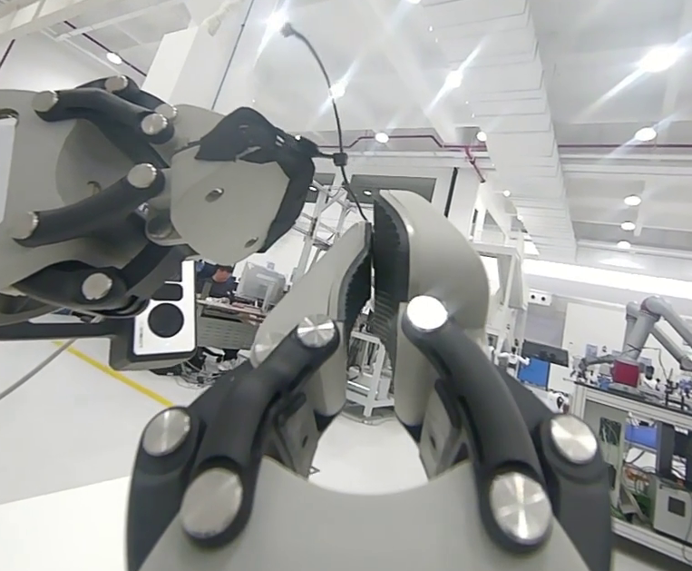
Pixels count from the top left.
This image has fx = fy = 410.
Please tell me the depth of point (x=131, y=387) as seen from the camera. Give it in m. Digits only.
3.28

Say whether point (x=44, y=464) is located less than 1 m from the camera that shot this.
no

Which one's nearer, point (x=675, y=457) or point (x=427, y=428)?
point (x=427, y=428)

does the camera sit more than 3.1 m from point (x=34, y=460)
no

Tell me the distance between the camera and point (x=620, y=447). Give it in m. Digits only.
2.75

How far is it from point (x=620, y=447) over to point (x=131, y=387) in m? Digits only.
3.44

So how far away from us is point (x=665, y=501) in this picture in m? Digits only.
2.73

